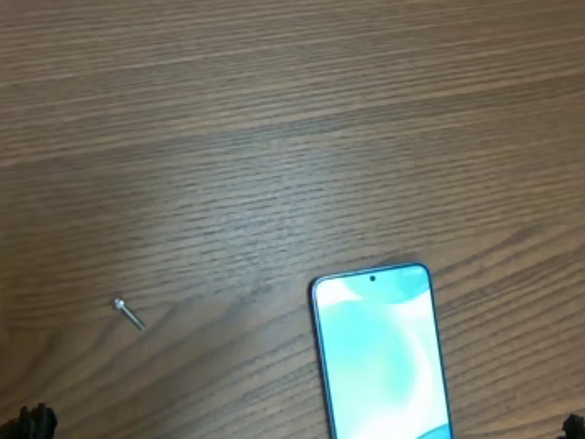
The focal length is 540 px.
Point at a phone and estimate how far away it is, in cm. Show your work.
Position in the image: (372, 304)
Edge pixels: (329, 410), (446, 393)
Span in pixels = sqrt((446 - 329)^2 + (410 - 393)^2) = 118 px
Actual span: about 7.4 cm
Distance = focal length * actual span / span in pixels = 540 * 7.4 / 118 = 33.9 cm
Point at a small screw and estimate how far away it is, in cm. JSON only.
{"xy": [117, 304], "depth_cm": 28.8}
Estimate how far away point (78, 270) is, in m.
0.285
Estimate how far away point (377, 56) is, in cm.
33.1
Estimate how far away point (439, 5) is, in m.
0.344
